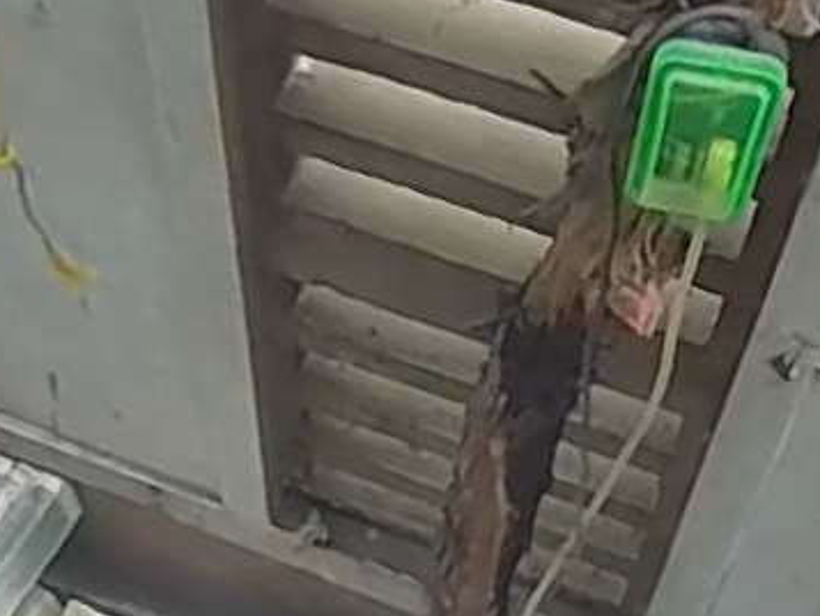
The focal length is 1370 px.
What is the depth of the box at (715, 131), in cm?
63.4
